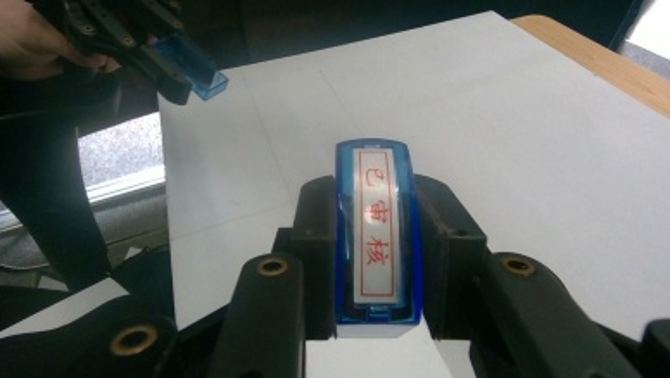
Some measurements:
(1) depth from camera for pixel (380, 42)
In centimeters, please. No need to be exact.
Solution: 52 cm
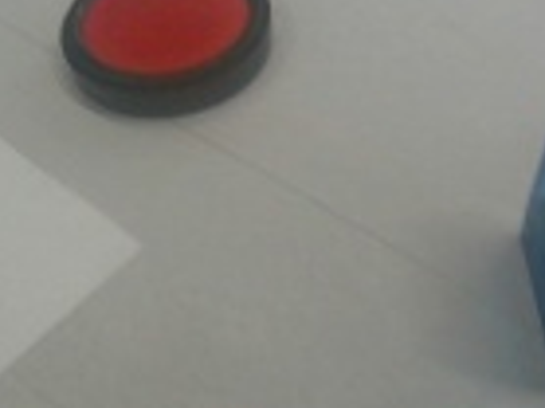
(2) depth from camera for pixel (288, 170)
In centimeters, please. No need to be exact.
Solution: 26 cm
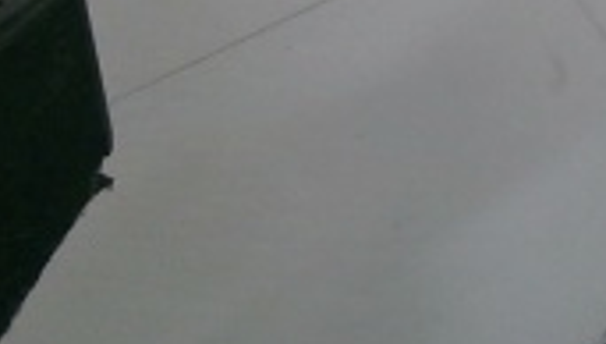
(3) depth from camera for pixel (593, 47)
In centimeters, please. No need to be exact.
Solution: 20 cm
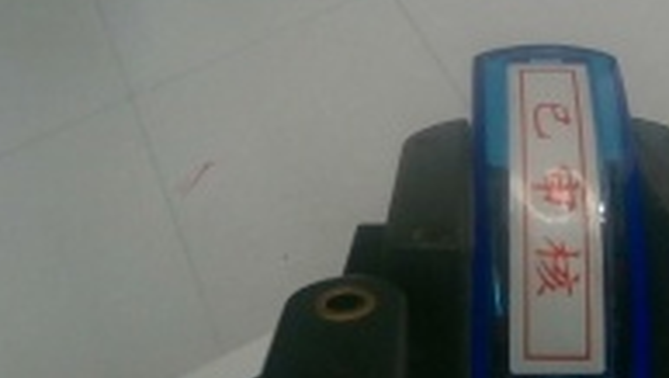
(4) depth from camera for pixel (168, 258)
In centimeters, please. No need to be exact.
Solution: 23 cm
